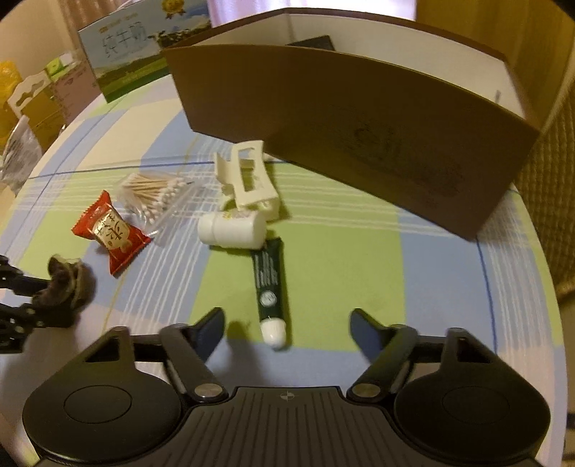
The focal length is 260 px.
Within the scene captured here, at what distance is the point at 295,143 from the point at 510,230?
0.225m

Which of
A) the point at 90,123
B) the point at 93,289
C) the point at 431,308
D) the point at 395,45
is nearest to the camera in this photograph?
the point at 431,308

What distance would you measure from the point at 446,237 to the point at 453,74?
25.9cm

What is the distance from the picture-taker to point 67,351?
0.165 m

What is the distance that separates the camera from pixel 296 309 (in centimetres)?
17.7

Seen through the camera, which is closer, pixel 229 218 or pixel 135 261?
pixel 229 218

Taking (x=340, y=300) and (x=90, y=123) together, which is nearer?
(x=340, y=300)

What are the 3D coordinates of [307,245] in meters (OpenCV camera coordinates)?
(0.016, -0.003, 0.204)

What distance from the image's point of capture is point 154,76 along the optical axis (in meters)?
0.448

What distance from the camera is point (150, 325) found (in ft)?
0.582

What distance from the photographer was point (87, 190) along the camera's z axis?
27.8 cm

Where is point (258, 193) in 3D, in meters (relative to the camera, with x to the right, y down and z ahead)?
(-0.021, -0.043, 0.202)

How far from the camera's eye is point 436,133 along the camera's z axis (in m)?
0.142

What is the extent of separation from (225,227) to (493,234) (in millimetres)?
233

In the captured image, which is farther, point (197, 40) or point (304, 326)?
point (197, 40)

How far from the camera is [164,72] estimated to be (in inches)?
17.81

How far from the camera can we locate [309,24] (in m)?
0.315

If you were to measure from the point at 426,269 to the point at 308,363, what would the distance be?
0.109m

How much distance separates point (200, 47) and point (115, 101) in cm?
40.7

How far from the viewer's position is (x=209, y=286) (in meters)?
0.192

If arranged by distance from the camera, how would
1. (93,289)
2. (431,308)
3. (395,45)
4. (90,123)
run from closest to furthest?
(431,308)
(93,289)
(395,45)
(90,123)

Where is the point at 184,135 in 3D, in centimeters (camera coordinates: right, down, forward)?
(-13.1, -14.6, 30.7)

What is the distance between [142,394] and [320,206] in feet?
0.648
